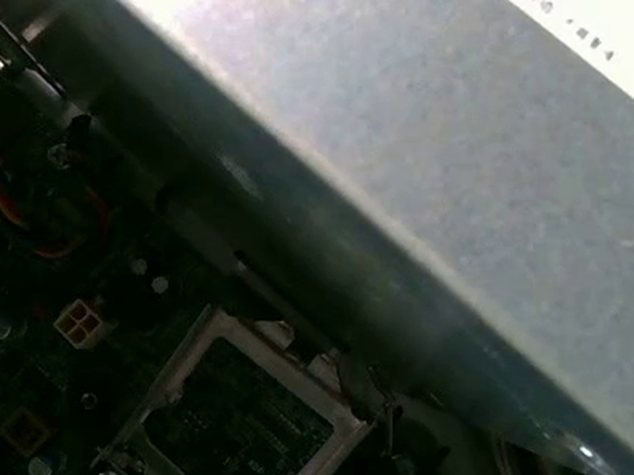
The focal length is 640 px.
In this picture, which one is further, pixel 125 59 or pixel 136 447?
pixel 136 447

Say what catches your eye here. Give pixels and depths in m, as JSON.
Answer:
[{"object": "big grey box", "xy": [457, 191], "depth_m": 0.043}]

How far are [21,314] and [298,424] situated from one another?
0.276ft

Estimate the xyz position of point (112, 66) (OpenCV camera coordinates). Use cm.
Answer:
(-2.5, -2.1, 7.8)

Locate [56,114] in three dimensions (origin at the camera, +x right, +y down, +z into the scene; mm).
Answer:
(-79, -38, 194)

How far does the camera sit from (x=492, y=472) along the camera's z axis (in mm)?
184

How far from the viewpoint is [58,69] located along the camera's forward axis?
147 mm

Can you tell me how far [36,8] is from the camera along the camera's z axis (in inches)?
3.42

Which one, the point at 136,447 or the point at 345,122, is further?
the point at 136,447

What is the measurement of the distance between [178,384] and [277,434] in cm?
3.1

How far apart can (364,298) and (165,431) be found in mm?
117

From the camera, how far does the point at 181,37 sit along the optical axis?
44mm

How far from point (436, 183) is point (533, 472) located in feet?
0.494

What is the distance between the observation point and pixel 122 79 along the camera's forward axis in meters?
0.080

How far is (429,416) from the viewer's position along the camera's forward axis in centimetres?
18.8

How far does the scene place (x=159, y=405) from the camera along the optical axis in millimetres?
177

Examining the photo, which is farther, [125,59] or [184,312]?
[184,312]

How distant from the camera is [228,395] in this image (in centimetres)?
17.8
